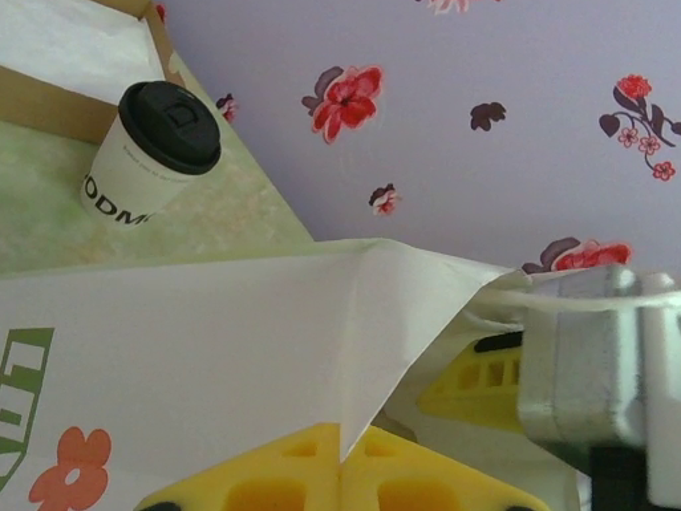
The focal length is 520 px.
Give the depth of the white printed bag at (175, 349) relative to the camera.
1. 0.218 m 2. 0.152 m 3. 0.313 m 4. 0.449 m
2
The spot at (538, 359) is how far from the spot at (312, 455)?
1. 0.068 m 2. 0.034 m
1
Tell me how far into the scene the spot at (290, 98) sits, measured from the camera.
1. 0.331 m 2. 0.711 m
2
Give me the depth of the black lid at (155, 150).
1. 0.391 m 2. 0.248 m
1
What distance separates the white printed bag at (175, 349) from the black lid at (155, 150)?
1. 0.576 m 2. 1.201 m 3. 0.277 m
3
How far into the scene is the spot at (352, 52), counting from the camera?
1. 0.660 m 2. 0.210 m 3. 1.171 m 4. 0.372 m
1
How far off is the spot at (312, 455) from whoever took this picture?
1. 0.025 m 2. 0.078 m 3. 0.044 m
2
